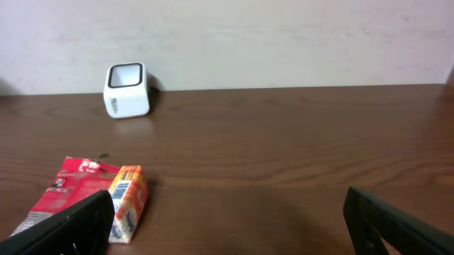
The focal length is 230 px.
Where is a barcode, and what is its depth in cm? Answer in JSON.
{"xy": [122, 187], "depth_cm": 25.3}
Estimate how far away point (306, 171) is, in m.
0.333
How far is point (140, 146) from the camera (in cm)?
40.4
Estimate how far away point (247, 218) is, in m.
0.270
